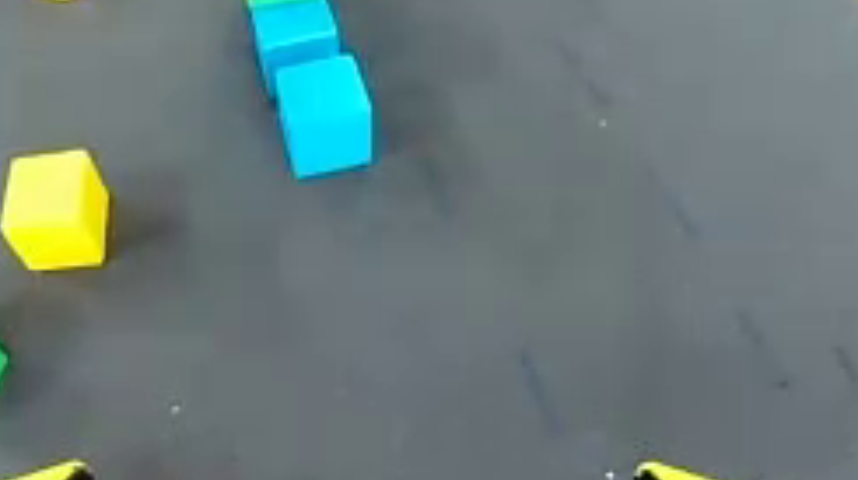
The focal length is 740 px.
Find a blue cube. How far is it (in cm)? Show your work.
Location: (323, 103)
Edge pixels: (315, 59), (337, 169)
Size in the image = sqrt((337 - 315)^2 + (169 - 59)^2) = 112 px
True size ≈ 4.1 cm
Distance = focal length * true size / size in the image = 740 * 4.1 / 112 = 27.1 cm
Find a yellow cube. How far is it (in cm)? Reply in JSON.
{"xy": [54, 204], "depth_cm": 23.1}
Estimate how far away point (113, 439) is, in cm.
21.6
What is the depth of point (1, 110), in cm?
29.7
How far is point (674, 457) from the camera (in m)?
0.215
